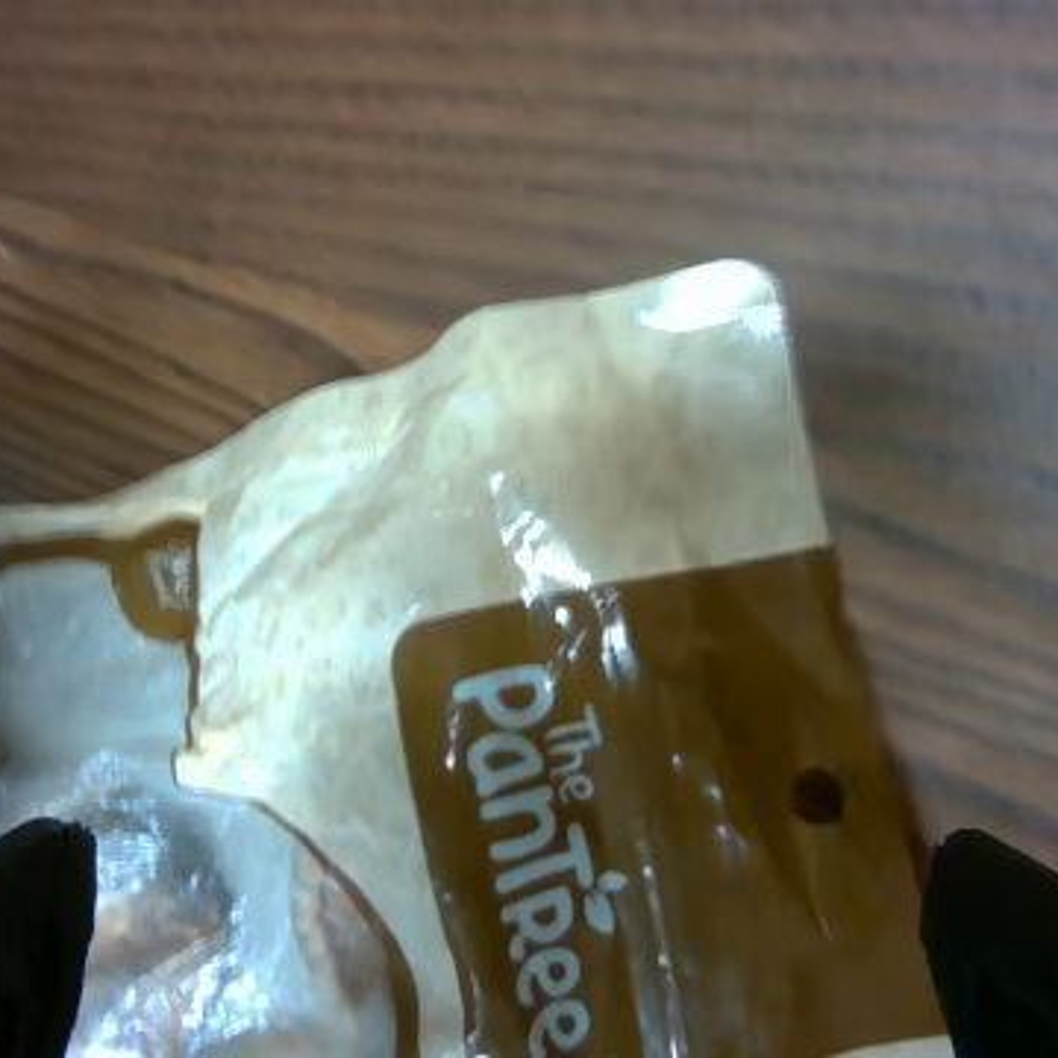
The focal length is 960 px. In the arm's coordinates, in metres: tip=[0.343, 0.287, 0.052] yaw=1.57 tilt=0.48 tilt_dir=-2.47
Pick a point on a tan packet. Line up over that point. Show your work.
Tan packet: pixel (565, 747)
Going straight down, the gripper lands at: (613, 746)
Gap right in the picture ≈ -0.007 m
Gap up in the picture ≈ -0.001 m
Picture right, in the arm's axes = (cos(yaw), sin(yaw)) = (cos(1.57), sin(1.57)) = (0.001, 1.000)
Picture up, in the arm's axes = (-sin(yaw), cos(yaw)) = (-1.000, 0.001)
Move = gap right · picture right + gap up · picture up = -0.007 · (0.001, 1.000) + (-0.001) · (-1.000, 0.001) = (0.001, -0.007) m
Goal = tip + move = (0.343, 0.287) + (0.001, -0.007) = (0.344, 0.280) m
Length of the move = √(0.001² + (-0.007)²) = 0.007 m
Already lined up (within 0.02 m)? 0.007 < 0.02, so yes
